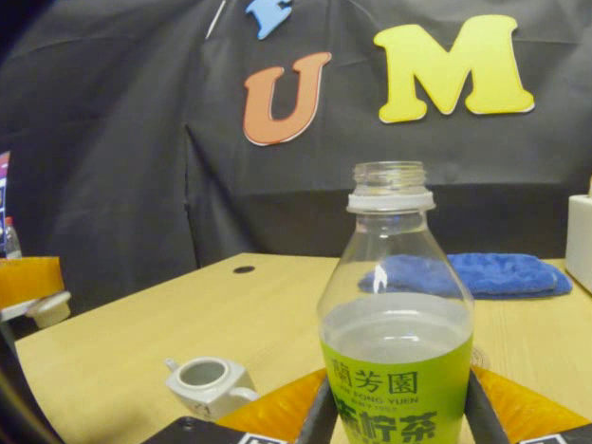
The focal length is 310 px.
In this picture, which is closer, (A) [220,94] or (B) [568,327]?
(B) [568,327]

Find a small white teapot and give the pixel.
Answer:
(207, 383)

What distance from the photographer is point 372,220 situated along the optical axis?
107 mm

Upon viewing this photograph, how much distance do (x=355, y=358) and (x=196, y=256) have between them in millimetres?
1243

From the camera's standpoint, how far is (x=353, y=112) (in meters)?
0.74

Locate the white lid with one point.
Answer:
[48,308]

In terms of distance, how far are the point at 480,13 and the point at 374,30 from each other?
0.967 feet

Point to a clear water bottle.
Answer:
[397,341]

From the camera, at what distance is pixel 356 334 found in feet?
0.32

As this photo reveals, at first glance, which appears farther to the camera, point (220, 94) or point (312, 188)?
point (220, 94)

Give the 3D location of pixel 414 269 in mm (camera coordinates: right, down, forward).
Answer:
(40, 19, 98)

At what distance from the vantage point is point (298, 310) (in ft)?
1.50

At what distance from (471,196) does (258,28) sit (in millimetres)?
1126

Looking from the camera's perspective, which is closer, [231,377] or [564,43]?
[231,377]

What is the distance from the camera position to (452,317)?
91 mm

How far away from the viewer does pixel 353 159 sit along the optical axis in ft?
2.45

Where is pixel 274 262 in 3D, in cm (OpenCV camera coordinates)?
(-6.0, 12.0, 81.7)

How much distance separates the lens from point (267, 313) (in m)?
0.47

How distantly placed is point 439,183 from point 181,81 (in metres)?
1.26

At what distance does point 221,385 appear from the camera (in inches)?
7.52
